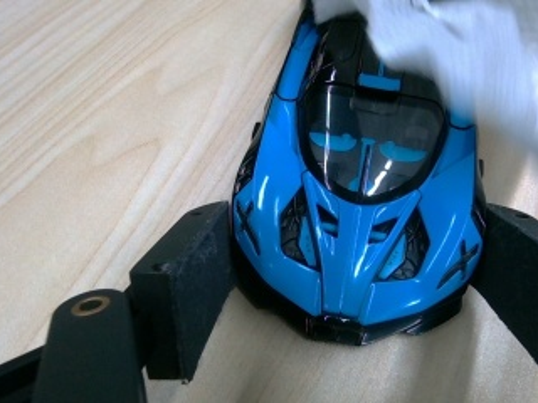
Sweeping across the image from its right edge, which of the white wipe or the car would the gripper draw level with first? the white wipe
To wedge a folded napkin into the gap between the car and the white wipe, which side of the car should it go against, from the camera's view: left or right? right
